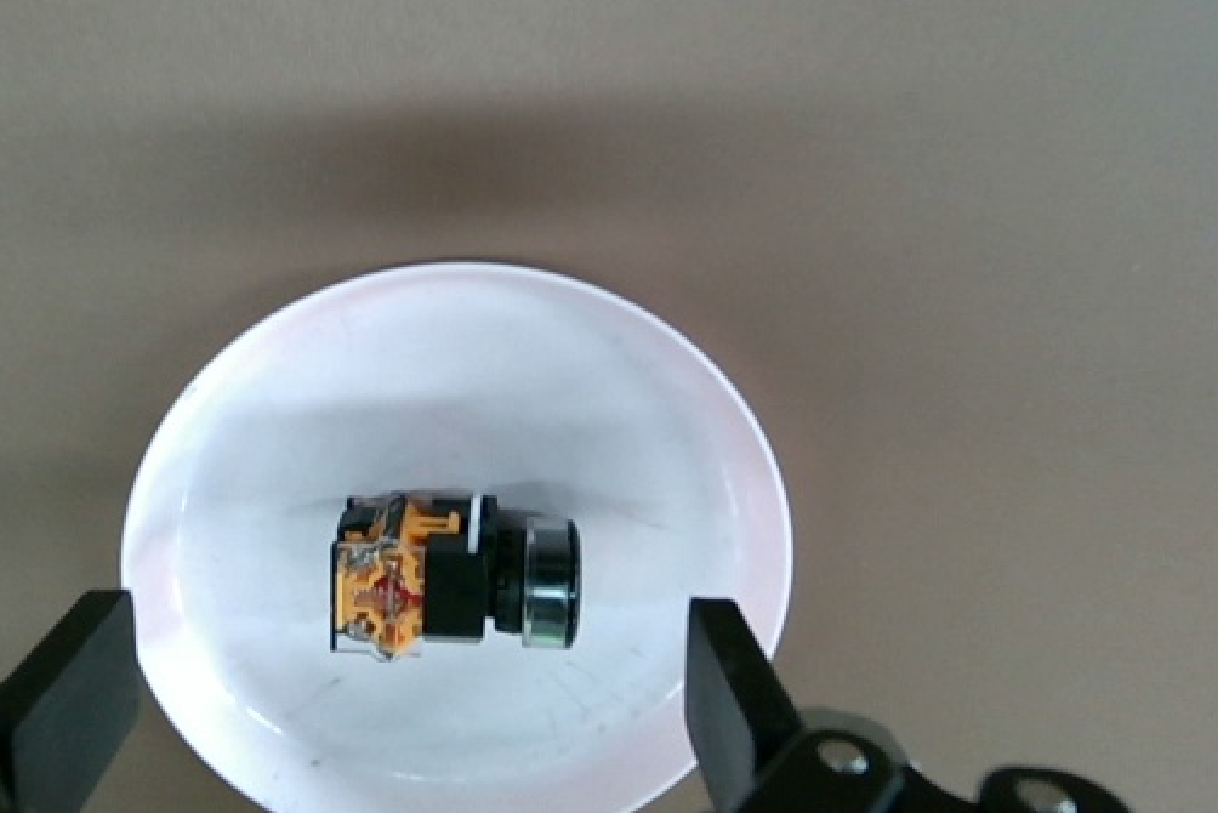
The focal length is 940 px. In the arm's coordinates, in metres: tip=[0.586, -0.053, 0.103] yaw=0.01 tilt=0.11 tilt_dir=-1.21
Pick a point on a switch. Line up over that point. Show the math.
Switch: at (440, 576)
Where the gripper would land: (425, 414)
Error right in the image ≈ 0.003 m
Error up in the image ≈ -0.035 m
Image right, in the arm's axes = (cos(yaw), sin(yaw)) = (cos(0.01), sin(0.01)) = (1.000, 0.010)
Image up, in the arm's axes = (-sin(yaw), cos(yaw)) = (-0.010, 1.000)
Move = error right · image right + error up · image up = 0.003 · (1.000, 0.010) + (-0.035) · (-0.010, 1.000) = (0.003, -0.035) m
New position = tip + move = (0.586, -0.053) + (0.003, -0.035) = (0.589, -0.088) m
Length of the move = √(0.003² + (-0.035)²) = 0.035 m
Lined up before the move (within 0.02 m)? 0.035 ≥ 0.02, so no
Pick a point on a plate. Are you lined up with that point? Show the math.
Plate: at (450, 338)
Where the gripper would land: (425, 414)
Error right in the image ≈ 0.007 m
Error up in the image ≈ 0.023 m
Image right, in the arm's axes = (cos(yaw), sin(yaw)) = (cos(0.01), sin(0.01)) = (1.000, 0.010)
Image up, in the arm's axes = (-sin(yaw), cos(yaw)) = (-0.010, 1.000)
Move = error right · image right + error up · image up = 0.007 · (1.000, 0.010) + 0.023 · (-0.010, 1.000) = (0.007, 0.023) m
New position = tip + move = (0.586, -0.053) + (0.007, 0.023) = (0.593, -0.030) m
Length of the move = √(0.007² + 0.023²) = 0.024 m
Lined up (within 0.02 m)? 0.024 ≥ 0.02, so no
